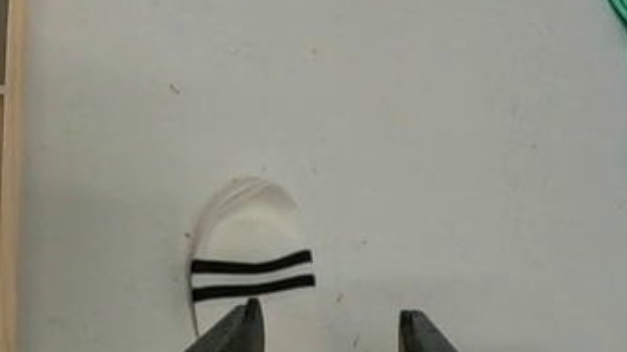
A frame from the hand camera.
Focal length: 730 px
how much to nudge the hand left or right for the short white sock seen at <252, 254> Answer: For the short white sock seen at <252, 254>: 5.2 cm left.
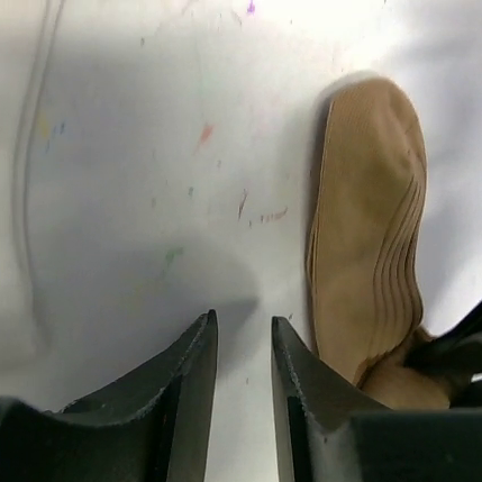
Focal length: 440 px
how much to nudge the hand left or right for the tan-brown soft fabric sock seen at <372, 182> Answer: For the tan-brown soft fabric sock seen at <372, 182>: 5.1 cm right.
